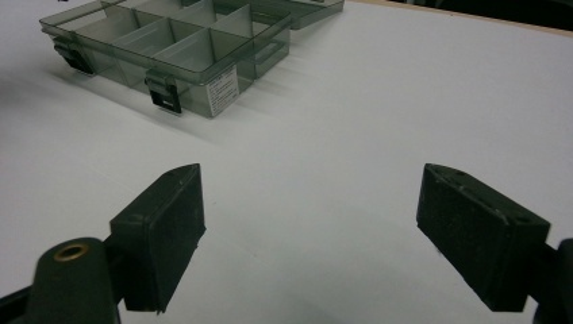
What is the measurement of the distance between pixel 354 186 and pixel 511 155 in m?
0.12

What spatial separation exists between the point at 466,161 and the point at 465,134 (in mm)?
29

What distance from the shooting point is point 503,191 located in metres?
0.18

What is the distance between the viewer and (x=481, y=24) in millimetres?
350

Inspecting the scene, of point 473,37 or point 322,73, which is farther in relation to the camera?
point 473,37

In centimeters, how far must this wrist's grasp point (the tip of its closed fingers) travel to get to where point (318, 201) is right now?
6.6

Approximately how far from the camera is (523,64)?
0.939ft

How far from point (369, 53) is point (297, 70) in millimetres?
83

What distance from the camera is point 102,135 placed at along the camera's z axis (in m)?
0.22

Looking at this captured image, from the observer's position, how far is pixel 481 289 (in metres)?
0.07

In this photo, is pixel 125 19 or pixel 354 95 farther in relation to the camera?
pixel 125 19

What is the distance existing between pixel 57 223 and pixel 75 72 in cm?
18.3

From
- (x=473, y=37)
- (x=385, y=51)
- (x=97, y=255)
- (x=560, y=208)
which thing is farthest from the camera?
(x=473, y=37)

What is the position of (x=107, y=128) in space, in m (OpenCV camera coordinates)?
(-0.136, -0.026, 0.223)

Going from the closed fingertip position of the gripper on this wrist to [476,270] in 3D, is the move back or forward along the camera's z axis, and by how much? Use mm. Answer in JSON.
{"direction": "back", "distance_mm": 38}

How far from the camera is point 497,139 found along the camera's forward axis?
0.694 ft

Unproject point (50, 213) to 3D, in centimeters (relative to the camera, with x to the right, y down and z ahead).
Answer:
(-13.7, 3.0, 17.0)

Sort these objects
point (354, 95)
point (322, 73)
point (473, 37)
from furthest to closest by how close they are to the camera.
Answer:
point (473, 37), point (322, 73), point (354, 95)

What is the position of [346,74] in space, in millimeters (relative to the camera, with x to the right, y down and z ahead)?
(57, -82, 274)

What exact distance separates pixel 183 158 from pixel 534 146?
247 millimetres

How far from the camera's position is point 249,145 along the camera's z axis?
0.21m

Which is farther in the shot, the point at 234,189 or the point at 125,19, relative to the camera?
the point at 125,19

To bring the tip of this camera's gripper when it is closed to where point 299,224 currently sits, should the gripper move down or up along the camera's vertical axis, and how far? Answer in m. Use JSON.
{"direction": "down", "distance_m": 0.027}

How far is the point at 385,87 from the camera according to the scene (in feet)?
0.85

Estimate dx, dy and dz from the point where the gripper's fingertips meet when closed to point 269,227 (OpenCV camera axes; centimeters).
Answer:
(-1.8, 2.8, 5.1)

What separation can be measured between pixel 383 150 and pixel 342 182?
4.3 cm

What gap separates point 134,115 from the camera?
0.23 metres
